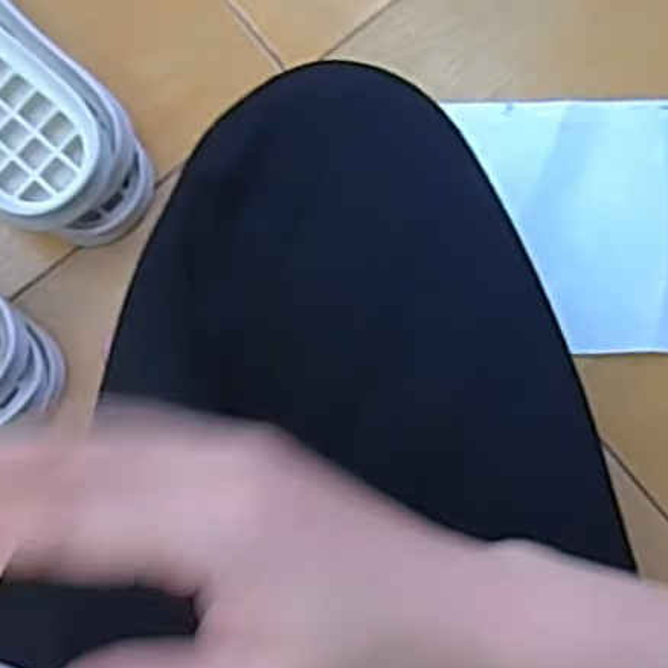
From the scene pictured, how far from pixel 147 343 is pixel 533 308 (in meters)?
0.168

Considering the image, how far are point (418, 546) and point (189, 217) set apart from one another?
0.606 ft

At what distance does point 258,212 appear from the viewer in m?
0.388

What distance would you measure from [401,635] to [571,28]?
45.7 cm

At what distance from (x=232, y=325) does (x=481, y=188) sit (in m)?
0.131

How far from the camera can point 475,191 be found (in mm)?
434

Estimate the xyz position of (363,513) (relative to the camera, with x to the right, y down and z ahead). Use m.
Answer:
(0.007, 0.048, 0.261)

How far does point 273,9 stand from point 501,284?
26.9cm

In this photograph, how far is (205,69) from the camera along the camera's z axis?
1.905ft

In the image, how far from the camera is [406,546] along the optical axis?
26.3 cm

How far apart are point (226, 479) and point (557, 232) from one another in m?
0.387

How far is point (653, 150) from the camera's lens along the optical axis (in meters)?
0.589

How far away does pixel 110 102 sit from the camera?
1.738ft

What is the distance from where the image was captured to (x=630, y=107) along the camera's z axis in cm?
59.2

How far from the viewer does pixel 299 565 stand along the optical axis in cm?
24.1

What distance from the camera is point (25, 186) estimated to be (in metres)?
0.508

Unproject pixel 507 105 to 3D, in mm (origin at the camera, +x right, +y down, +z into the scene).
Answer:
(99, -134, 597)

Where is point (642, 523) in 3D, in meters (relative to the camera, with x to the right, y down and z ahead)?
(0.167, 0.105, 0.556)
